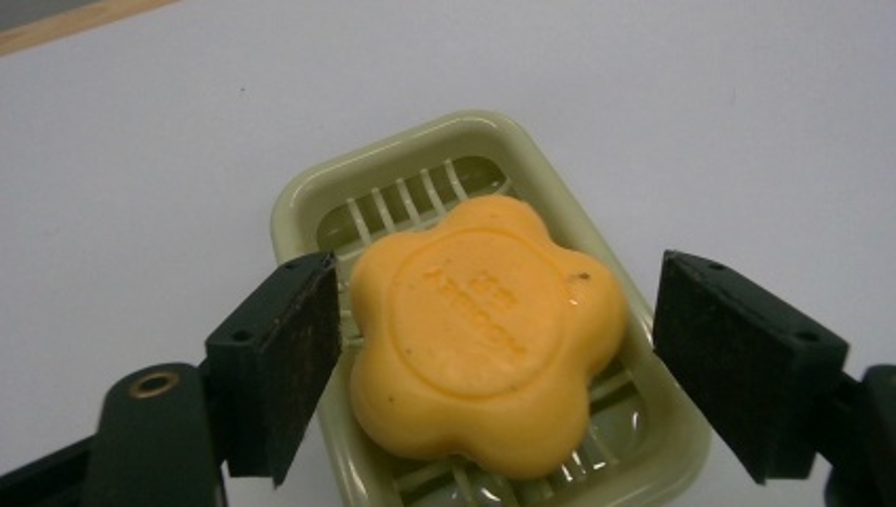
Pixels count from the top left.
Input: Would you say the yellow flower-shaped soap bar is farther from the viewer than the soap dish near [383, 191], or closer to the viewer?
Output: Closer.
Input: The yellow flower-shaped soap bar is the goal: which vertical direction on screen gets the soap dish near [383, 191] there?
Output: Down.
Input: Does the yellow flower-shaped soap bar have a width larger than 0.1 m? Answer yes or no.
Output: No.
